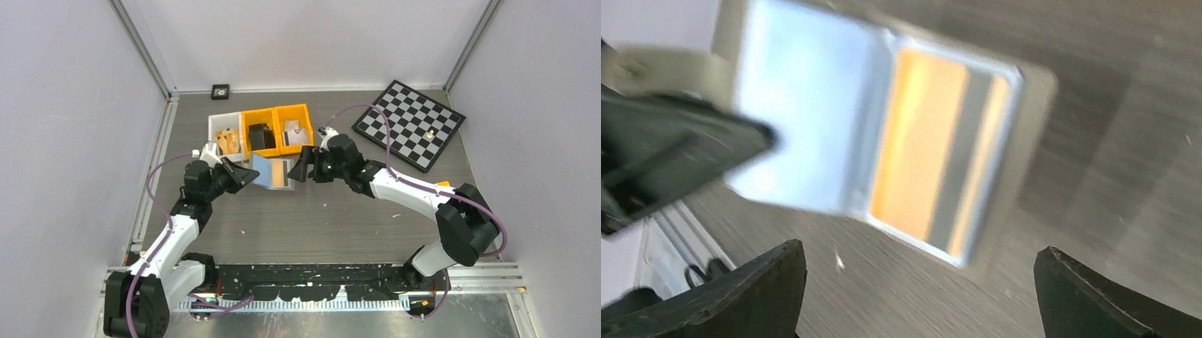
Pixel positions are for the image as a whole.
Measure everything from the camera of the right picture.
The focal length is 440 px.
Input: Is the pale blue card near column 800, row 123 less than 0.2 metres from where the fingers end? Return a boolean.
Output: True
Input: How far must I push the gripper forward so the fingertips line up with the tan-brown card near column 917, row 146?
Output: 0.071 metres.
